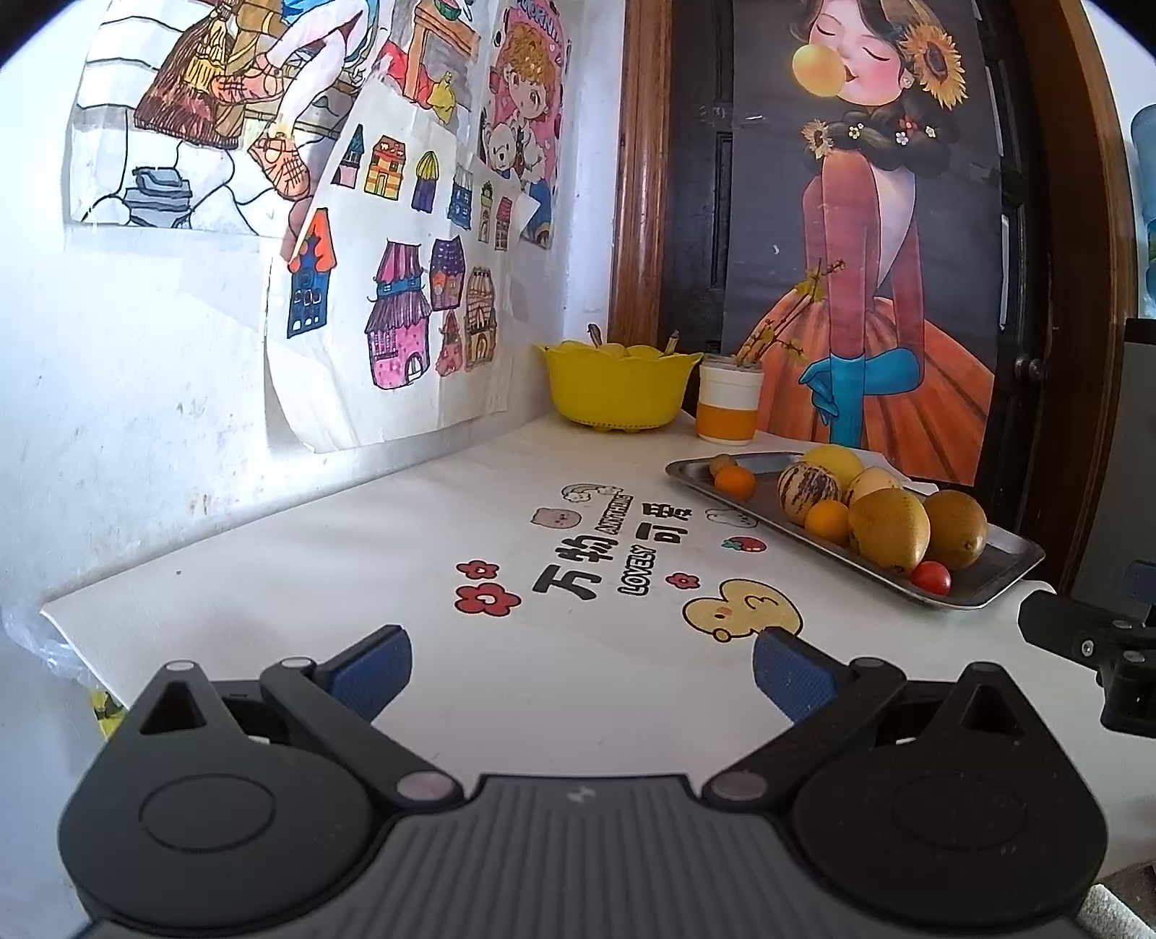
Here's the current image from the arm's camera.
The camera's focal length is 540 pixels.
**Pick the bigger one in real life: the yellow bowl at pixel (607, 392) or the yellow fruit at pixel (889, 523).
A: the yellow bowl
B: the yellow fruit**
A

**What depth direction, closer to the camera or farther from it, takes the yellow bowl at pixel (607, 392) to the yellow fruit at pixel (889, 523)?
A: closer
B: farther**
A

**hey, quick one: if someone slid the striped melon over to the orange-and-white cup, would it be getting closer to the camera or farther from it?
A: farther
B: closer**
A

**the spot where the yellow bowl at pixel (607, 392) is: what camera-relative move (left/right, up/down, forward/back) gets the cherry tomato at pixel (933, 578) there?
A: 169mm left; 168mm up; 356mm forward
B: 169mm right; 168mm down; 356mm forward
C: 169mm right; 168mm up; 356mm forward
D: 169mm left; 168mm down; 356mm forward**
A

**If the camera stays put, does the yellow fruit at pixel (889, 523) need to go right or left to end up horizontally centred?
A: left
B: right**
A

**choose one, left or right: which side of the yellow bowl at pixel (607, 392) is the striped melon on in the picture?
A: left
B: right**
B

